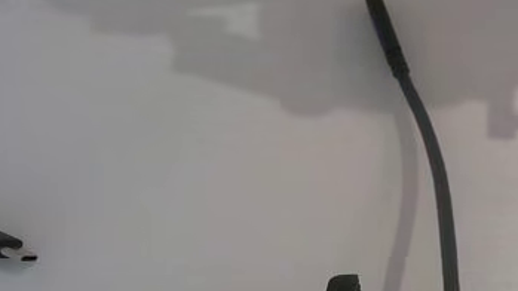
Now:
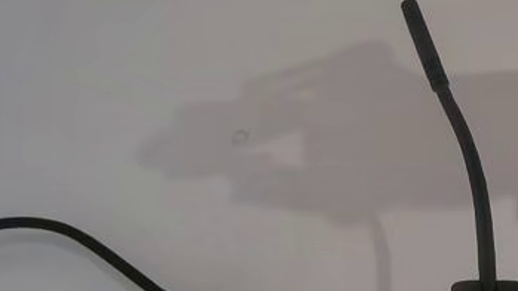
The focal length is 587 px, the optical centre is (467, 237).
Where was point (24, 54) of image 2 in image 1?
out of view
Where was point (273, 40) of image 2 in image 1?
out of view
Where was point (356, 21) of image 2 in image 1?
out of view
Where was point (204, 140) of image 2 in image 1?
out of view
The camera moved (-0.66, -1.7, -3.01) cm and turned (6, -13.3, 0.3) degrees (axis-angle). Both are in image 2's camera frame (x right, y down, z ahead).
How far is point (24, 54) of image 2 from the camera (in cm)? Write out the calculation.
Same point in image 1: out of view, so can't triangulate
Estimated depth ≈ 29.6 cm
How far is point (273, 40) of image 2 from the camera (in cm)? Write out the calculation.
Same point in image 1: out of view, so can't triangulate
Estimated depth ≈ 29.8 cm
